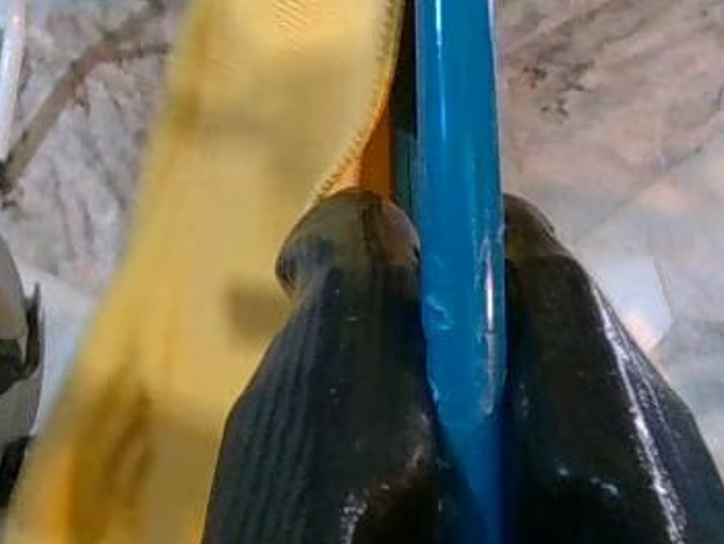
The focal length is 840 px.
Can you tell me whether the surface at (685,294) or the surface at (514,389) is closer to the camera? the surface at (514,389)
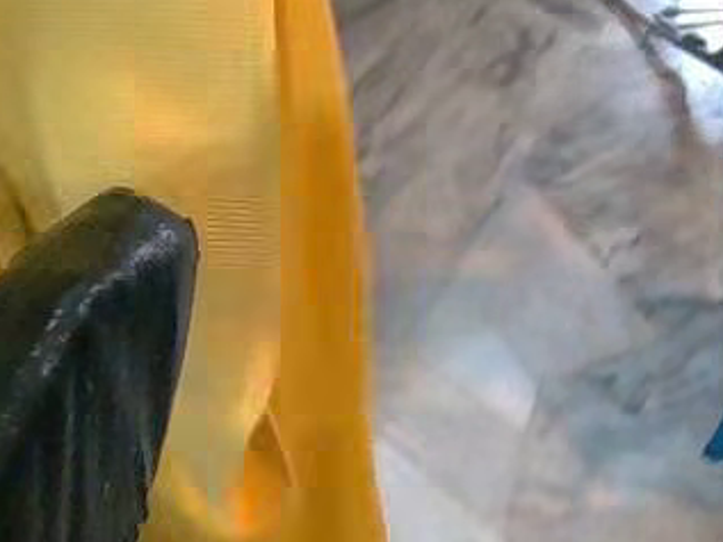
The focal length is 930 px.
Can you tell me whether the surface at (719,338) or the surface at (468,522) is closer to the camera? the surface at (468,522)
